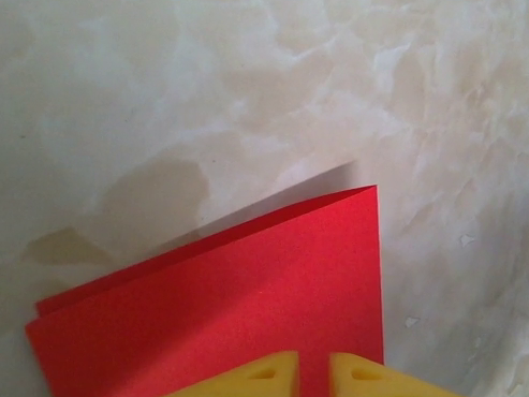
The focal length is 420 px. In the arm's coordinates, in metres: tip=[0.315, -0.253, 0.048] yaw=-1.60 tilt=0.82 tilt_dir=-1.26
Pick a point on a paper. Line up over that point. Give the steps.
Paper: pixel (243, 291)
Going straight down, the gripper lands at: (244, 334)
Gap right in the picture ≈ 0.000 m
Gap up in the picture ≈ 0.012 m
Picture right, in the arm's axes = (cos(yaw), sin(yaw)) = (cos(-1.60), sin(-1.60)) = (-0.029, -1.000)
Picture up, in the arm's axes = (-sin(yaw), cos(yaw)) = (1.000, -0.029)
Move = gap right × picture right + gap up × picture up = 0.000 × (-0.029, -1.000) + 0.012 × (1.000, -0.029) = (0.012, 0.000) m
New position = tip + move = (0.315, -0.253) + (0.012, 0.000) = (0.327, -0.253) m
Distance to move = √(0.012² + 0.000²) = 0.012 m
Lined up before the move (within 0.02 m)? 0.012 < 0.02, so yes
